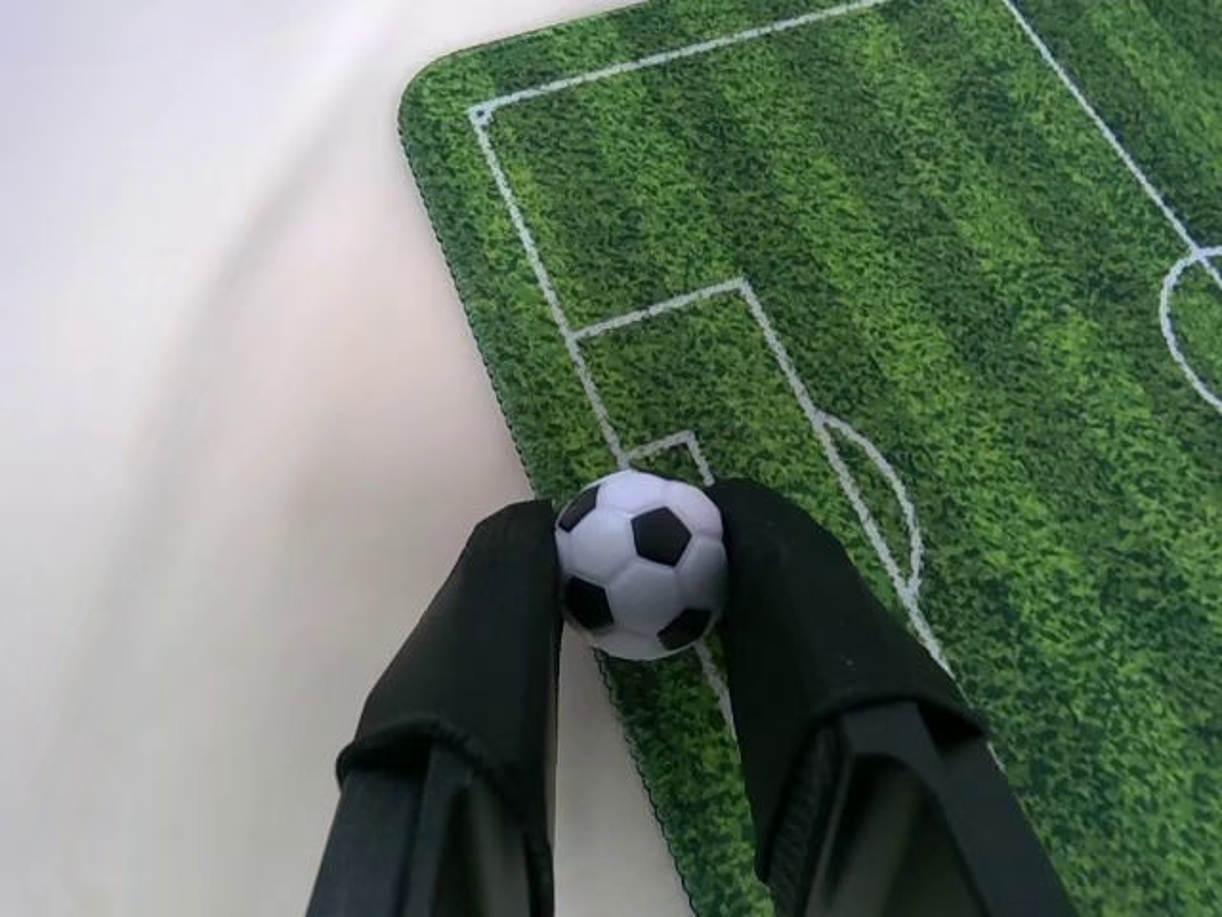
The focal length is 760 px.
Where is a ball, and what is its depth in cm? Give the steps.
Pixel: (638, 535)
Edges: (632, 470), (653, 658)
Span in pixels = sqrt((653 - 632)^2 + (658 - 470)^2) = 189 px
Actual span: about 2.2 cm
Distance = focal length * actual span / span in pixels = 760 * 2.2 / 189 = 8.8 cm
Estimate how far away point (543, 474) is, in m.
0.113
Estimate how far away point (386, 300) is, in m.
0.126
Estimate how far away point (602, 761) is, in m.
0.101
